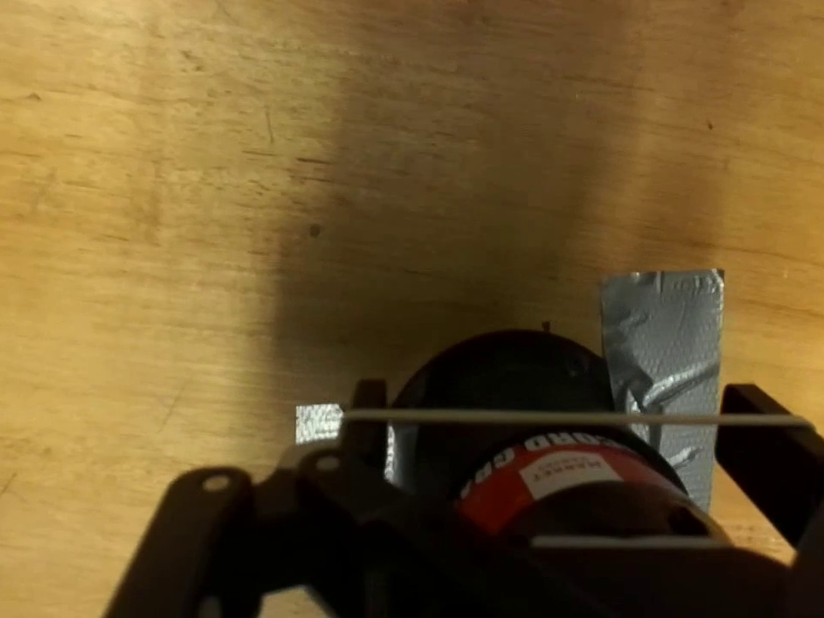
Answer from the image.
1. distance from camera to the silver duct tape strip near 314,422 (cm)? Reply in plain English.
I'd estimate 23.4 centimeters.
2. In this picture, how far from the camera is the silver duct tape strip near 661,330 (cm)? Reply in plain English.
Depth: 24.2 centimeters.
